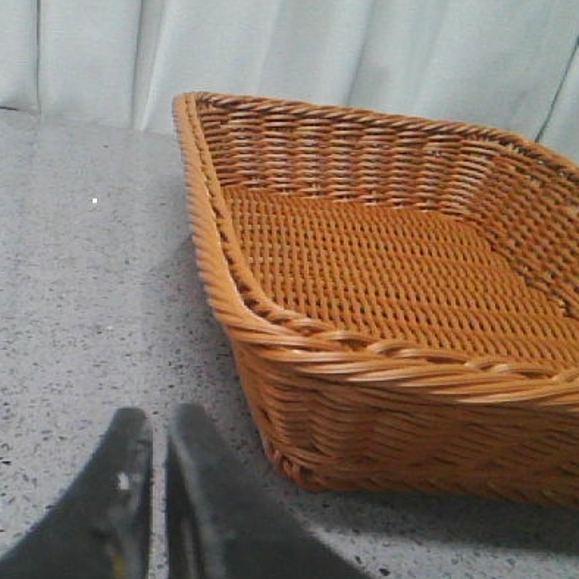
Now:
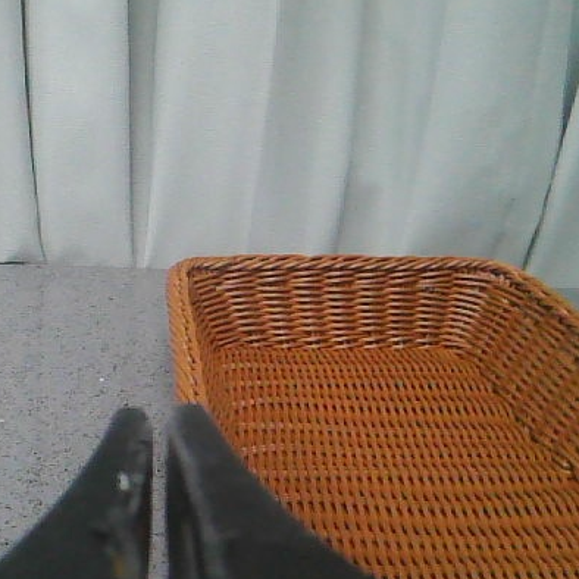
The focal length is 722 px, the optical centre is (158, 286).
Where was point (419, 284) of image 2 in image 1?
[426, 147]
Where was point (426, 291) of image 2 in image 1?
[433, 155]
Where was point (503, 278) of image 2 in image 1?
[512, 146]
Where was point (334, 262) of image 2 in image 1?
[344, 113]
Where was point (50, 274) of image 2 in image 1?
[45, 125]
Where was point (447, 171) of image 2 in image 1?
[463, 53]
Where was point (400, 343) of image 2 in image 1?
[400, 204]
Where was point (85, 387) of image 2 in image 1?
[78, 206]
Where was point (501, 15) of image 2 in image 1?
out of view
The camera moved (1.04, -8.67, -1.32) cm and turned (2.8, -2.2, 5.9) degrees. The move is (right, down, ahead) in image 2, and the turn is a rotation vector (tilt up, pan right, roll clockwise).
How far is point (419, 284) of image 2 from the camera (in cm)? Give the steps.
Match in image 1: (426, 147)
Lens distortion: small
With the camera's turn undone = (426, 147) rotated by (-2.8, 2.2, -5.9) degrees = (441, 153)
Parallax in y = 153 - 284 = -131 px
Pixels from centre = 153 - 286 = -133 px
Depth = (focal length · move down - pixels from centre · move ahead) / parallax = (722 · (-8.67) - (-133) · (-1.32)) / (-131) = (-6259.74 - 175.56) / (-131) = -6435.3 / (-131) = 49.1 cm
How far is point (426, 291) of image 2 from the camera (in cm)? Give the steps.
Match in image 1: (433, 155)
Lens distortion: small
With the camera's turn undone = (433, 155) rotated by (-2.8, 2.2, -5.9) degrees = (449, 160)
Parallax in y = 160 - 291 = -131 px
Pixels from centre = 160 - 286 = -126 px
Depth = (focal length · move down - pixels from centre · move ahead) / parallax = (722 · (-8.67) - (-126) · (-1.32)) / (-131) = (-6259.74 - 166.32) / (-131) = -6426.06 / (-131) = 49.1 cm
